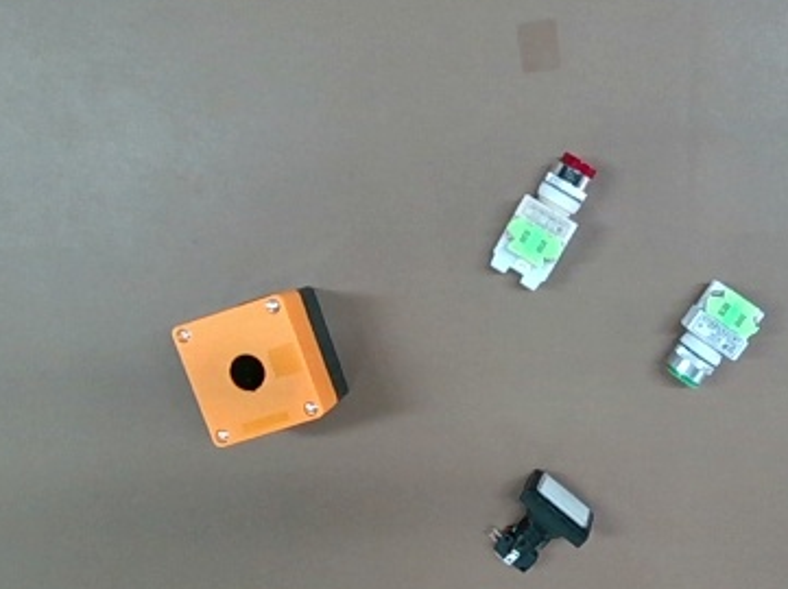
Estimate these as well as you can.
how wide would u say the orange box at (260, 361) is About 89 mm, judging by the image.
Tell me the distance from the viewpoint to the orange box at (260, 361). Close to 491 mm.
